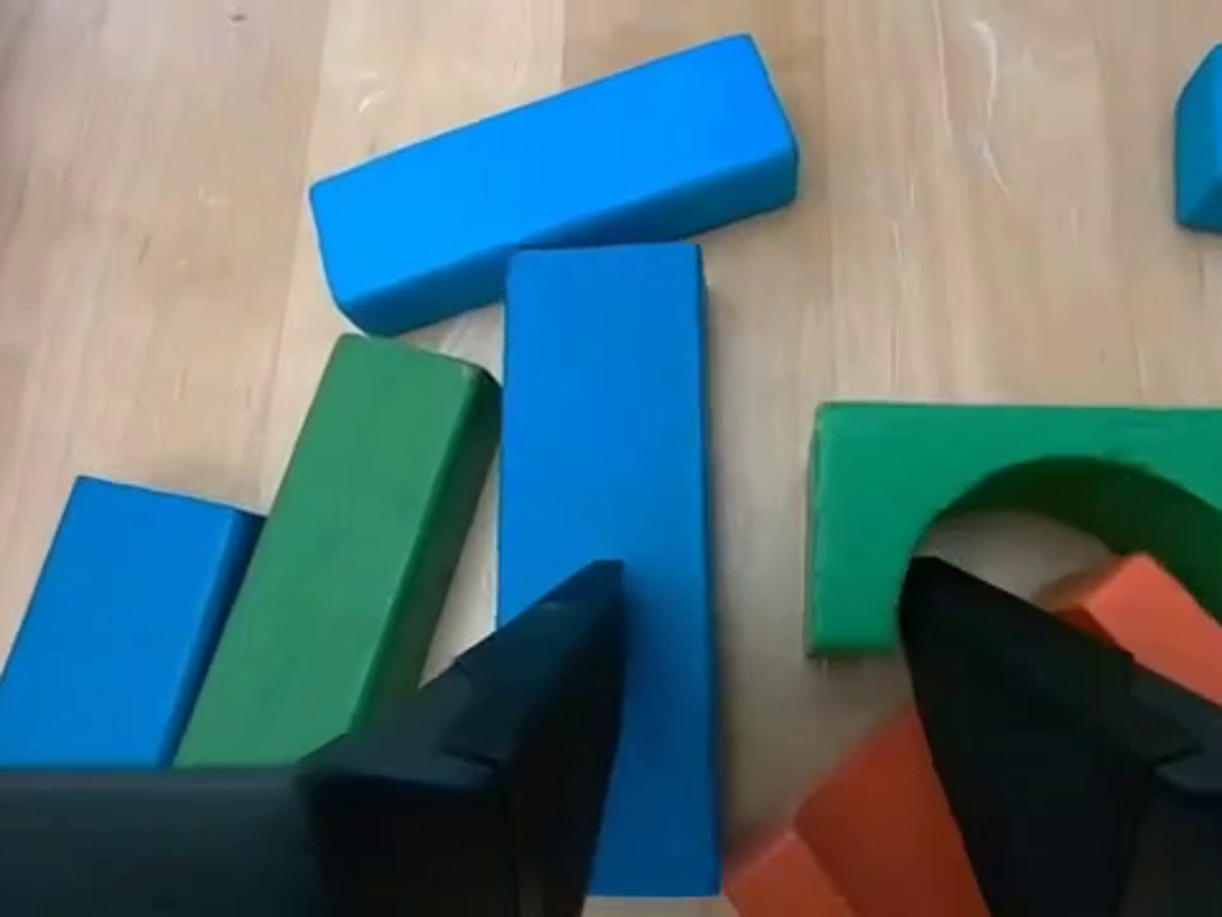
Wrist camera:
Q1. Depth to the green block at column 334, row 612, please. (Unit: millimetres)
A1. 116

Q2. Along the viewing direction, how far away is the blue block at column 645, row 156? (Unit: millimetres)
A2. 131

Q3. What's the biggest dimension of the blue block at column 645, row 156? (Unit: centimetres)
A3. 7.7

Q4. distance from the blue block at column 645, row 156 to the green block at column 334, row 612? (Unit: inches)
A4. 3.3

